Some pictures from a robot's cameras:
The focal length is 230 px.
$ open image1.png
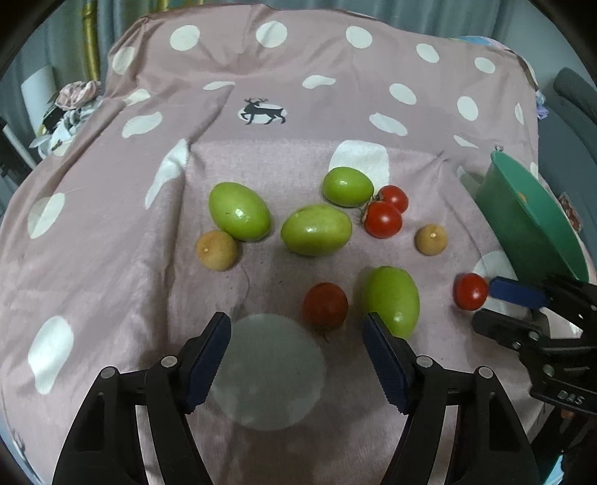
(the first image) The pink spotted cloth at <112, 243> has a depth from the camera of 14.6 centimetres.
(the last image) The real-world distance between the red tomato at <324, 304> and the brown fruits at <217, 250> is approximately 7.1 centimetres.
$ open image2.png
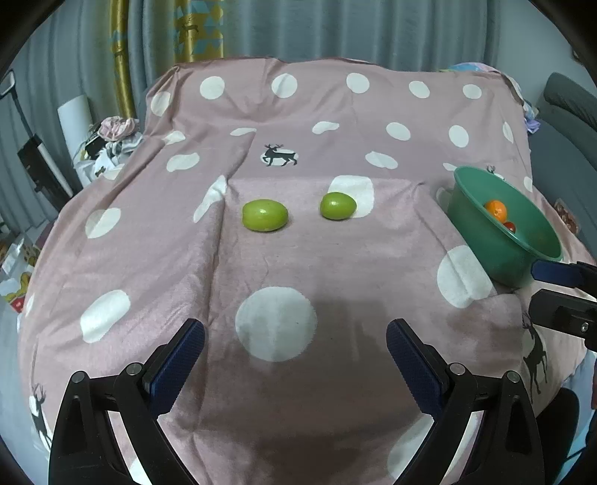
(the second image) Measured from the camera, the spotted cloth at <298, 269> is 22.5 centimetres away.
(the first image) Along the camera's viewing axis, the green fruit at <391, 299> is 11.7 centimetres out.
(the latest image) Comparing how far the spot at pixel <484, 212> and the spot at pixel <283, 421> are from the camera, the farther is the spot at pixel <484, 212>.
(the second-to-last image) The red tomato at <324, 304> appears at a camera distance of 12.1 centimetres.
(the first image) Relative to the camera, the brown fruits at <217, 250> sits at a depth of 13.5 centimetres.
